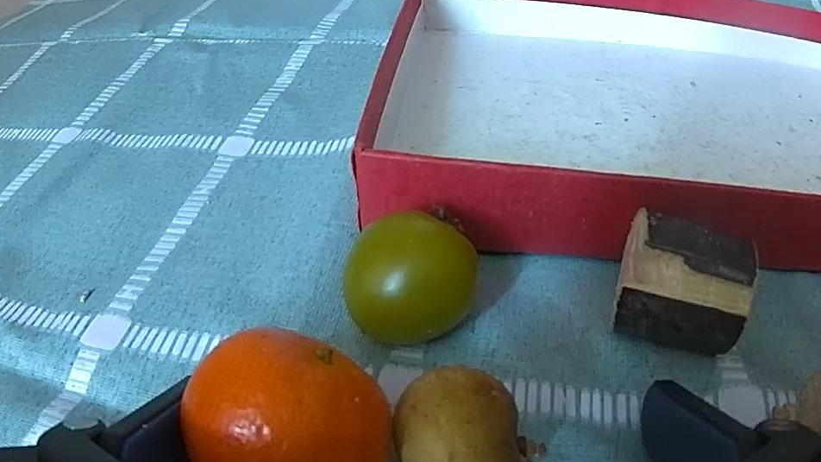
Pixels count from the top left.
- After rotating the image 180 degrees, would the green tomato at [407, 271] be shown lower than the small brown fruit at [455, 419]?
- yes
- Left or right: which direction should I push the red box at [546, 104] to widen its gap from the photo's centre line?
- right
